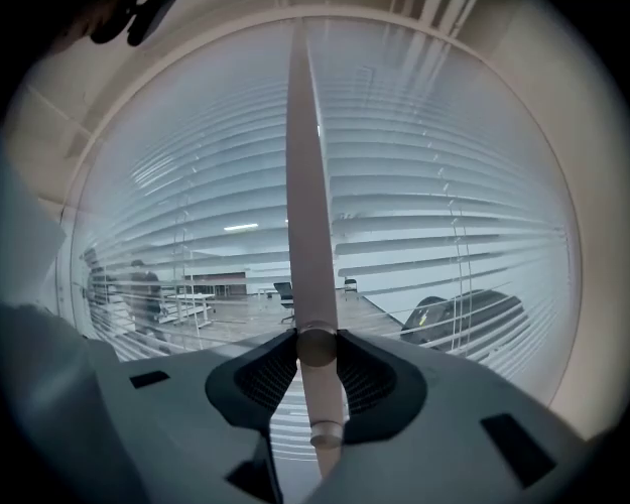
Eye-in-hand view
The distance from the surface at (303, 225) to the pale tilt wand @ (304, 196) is 2.6cm.
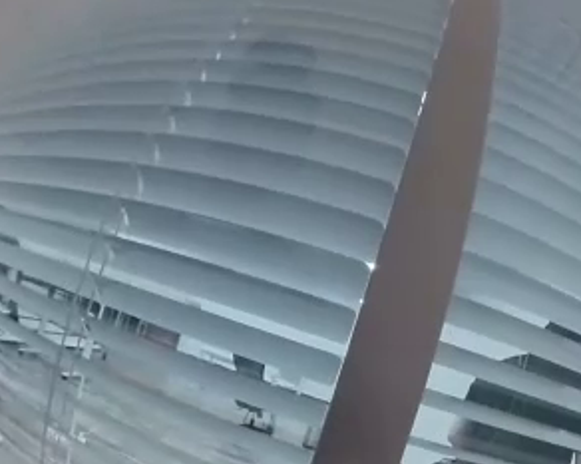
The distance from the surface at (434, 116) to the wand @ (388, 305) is 10.3cm.
